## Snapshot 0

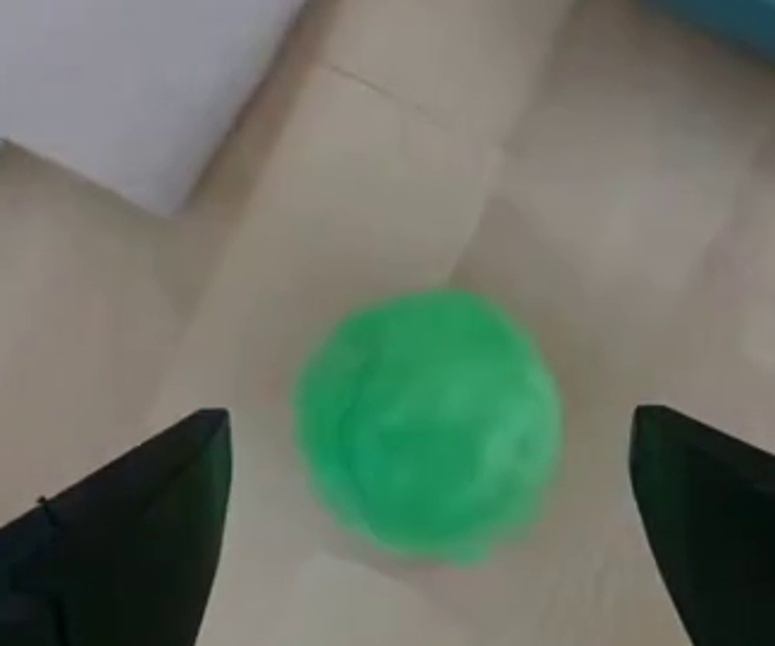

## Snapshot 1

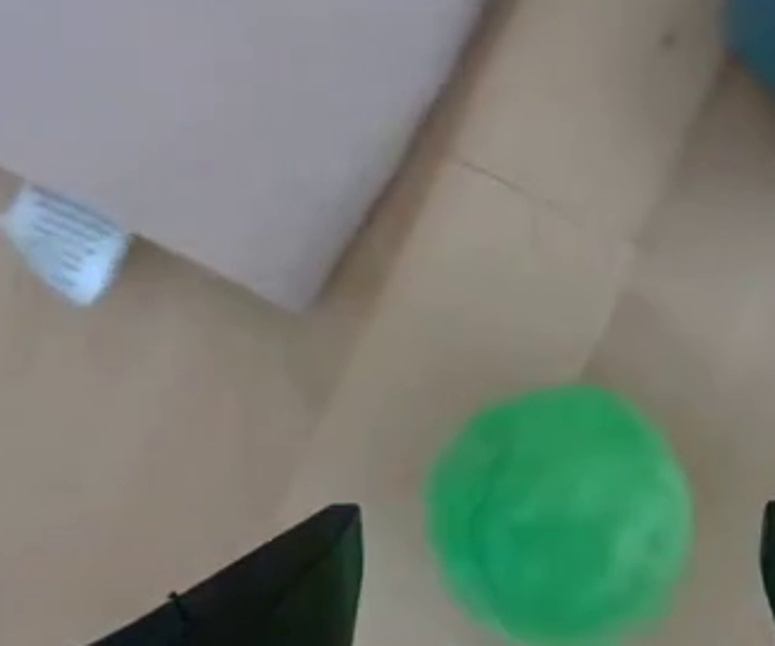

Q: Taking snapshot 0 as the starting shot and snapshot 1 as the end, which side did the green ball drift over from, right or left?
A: left
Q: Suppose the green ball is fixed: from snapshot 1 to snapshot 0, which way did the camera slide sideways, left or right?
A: right
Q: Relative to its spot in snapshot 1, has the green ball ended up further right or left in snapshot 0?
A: left
